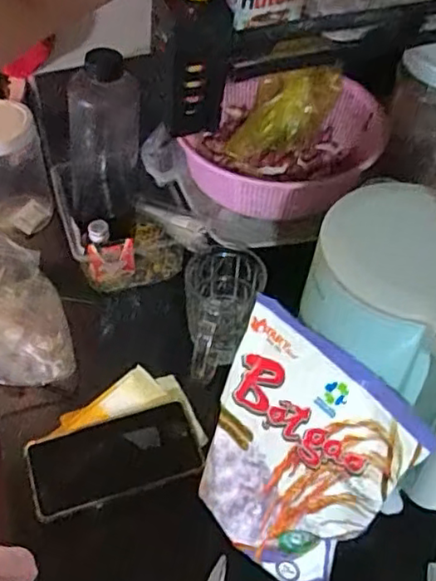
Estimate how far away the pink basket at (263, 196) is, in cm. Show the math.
Edges: (177, 141), (387, 141)
Physical span across the view ≈ 22.8 cm
Span in the image = 387 - 177 = 210 px
Focal length ≈ 620 px
Depth = focal length · physical span / span in the image = 620 · 22.8 / 210 = 67.3 cm
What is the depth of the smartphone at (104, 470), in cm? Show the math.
Edges: (32, 496), (204, 447)
Physical span across the view ≈ 17.0 cm
Span in the image = √((204 - 32)² + (496 - 447)²) = 179 px
Depth = focal length · physical span / span in the image = 620 · 17.0 / 179 = 58.9 cm
